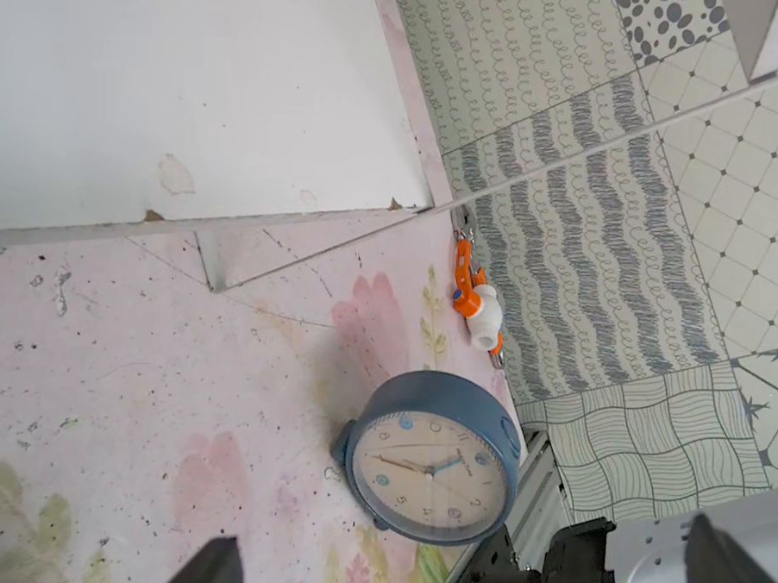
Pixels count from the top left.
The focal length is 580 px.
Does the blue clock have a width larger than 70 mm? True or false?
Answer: true
